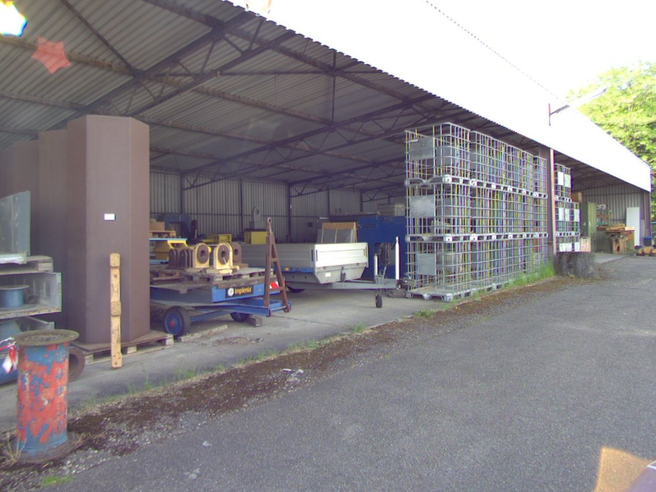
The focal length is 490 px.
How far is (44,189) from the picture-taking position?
5.93 m

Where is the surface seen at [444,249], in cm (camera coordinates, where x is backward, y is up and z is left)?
(-1145, -7, -256)

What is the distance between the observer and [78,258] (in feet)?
17.9

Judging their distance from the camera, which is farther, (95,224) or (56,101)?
(56,101)

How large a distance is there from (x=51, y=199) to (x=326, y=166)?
19882 millimetres

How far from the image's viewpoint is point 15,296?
15.5ft

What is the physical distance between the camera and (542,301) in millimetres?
10647

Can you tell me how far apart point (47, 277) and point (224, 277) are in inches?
93.5

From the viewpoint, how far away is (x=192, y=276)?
698cm

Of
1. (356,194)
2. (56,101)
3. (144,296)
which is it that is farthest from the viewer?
(356,194)

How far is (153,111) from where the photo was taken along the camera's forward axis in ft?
45.1

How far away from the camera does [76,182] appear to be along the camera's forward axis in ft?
17.6

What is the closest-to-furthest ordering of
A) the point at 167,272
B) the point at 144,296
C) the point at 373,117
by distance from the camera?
the point at 144,296 < the point at 167,272 < the point at 373,117

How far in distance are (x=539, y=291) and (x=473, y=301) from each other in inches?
106

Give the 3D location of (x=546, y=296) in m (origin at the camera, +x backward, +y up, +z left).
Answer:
(-11.35, -1.03, -4.62)

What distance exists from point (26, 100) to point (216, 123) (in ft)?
18.9

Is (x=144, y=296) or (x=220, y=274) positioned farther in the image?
(x=220, y=274)

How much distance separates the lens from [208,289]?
6.31 meters

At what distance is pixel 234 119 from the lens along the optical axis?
50.7ft

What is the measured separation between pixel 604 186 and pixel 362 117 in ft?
99.5

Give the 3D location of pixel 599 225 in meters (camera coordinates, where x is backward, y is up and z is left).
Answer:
(-32.03, 1.27, -16.14)

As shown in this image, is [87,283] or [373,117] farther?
[373,117]

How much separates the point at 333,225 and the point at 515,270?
553 cm
